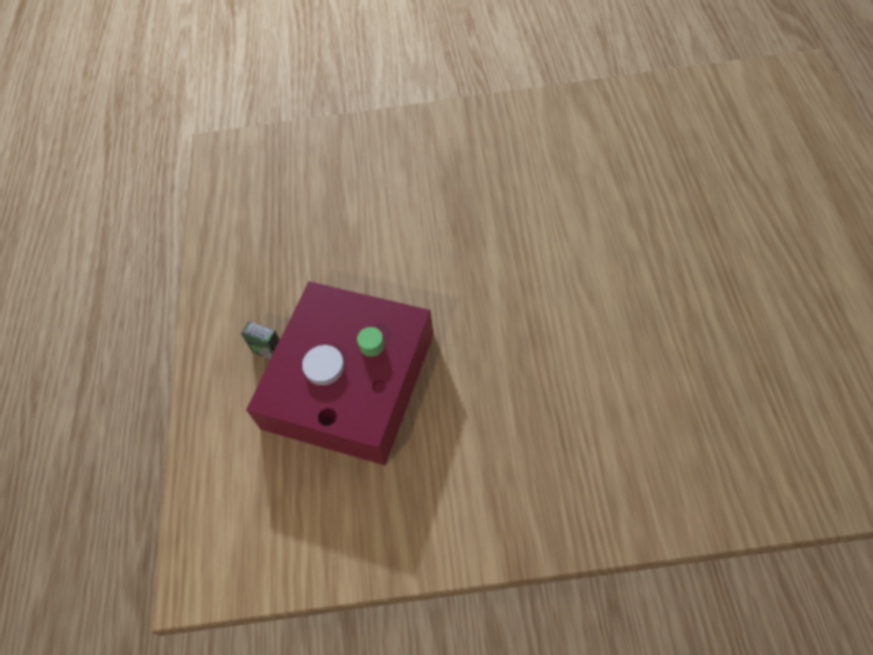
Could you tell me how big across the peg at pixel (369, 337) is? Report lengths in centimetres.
2.9
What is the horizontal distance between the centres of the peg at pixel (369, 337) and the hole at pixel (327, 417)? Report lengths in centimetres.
10.2
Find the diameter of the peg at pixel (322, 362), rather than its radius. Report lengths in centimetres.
4.6
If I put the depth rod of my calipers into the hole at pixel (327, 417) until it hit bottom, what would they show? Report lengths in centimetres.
2.8
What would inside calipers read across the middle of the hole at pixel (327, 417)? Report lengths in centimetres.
2.2
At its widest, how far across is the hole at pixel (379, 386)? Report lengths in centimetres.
1.6
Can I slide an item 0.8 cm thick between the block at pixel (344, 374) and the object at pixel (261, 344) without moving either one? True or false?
True.
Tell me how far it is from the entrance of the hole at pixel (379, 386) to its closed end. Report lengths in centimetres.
0.5
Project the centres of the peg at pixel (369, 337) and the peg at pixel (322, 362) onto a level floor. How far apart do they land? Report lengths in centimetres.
6.1
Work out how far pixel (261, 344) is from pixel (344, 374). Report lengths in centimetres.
12.5
